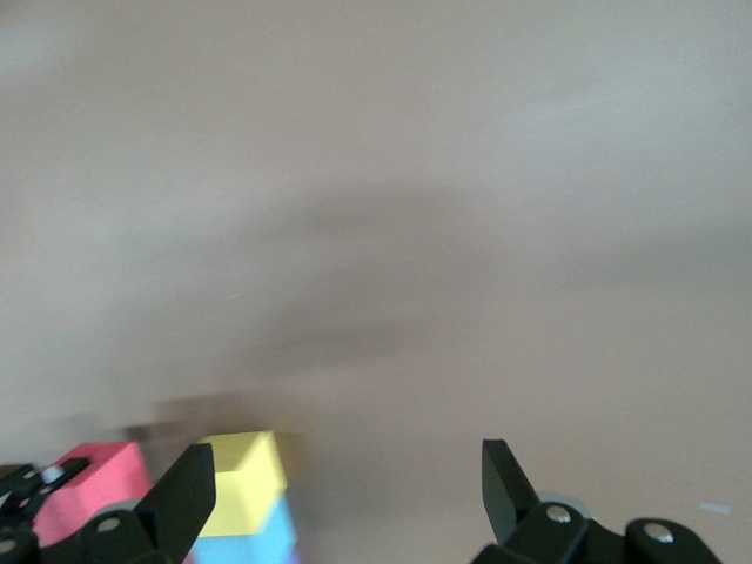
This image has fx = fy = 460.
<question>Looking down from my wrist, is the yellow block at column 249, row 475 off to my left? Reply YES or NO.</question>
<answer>YES</answer>
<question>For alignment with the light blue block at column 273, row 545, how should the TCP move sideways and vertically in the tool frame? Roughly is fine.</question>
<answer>0.08 metres left, 0.20 metres down</answer>
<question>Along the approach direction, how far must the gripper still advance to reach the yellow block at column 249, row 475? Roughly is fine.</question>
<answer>~0.20 metres</answer>
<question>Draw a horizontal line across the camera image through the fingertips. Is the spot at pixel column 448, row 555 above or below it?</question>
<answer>below</answer>
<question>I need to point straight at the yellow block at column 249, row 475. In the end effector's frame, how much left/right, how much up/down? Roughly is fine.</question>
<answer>0.10 metres left, 0.12 metres down</answer>
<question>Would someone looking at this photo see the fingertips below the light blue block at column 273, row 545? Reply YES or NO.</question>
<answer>NO</answer>
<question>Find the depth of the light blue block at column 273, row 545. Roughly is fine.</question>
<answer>~0.41 metres</answer>
